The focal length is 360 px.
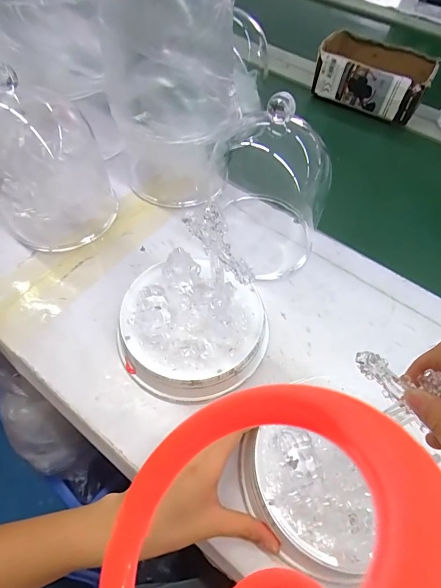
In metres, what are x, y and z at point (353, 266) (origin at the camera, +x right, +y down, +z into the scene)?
(0.160, -0.033, 0.431)

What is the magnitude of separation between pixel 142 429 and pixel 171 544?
0.10m

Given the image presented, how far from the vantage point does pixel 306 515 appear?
0.835 feet

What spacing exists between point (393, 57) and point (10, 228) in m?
0.69

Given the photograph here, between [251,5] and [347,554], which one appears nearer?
[347,554]

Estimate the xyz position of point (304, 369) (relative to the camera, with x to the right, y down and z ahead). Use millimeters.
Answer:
(84, 76, 361)

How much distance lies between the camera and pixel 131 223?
457 millimetres

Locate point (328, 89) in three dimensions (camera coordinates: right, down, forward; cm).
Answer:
(18.2, -34.5, 60.6)

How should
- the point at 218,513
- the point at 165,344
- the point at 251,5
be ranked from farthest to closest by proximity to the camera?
the point at 251,5, the point at 165,344, the point at 218,513

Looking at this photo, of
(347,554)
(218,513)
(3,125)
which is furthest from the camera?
(3,125)

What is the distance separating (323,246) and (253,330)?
0.17 metres

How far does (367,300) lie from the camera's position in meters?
0.41

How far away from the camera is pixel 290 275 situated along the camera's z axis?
41.9 centimetres

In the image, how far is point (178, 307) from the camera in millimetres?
341

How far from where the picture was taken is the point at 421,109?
596 mm

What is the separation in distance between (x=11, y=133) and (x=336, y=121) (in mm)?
526

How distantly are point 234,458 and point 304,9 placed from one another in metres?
1.15

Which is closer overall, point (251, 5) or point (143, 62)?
point (143, 62)

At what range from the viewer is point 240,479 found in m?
0.30

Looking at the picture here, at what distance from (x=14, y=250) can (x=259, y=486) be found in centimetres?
37.5

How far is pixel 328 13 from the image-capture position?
0.97m

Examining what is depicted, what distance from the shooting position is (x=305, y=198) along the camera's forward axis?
1.137 ft

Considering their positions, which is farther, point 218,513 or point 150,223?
point 150,223
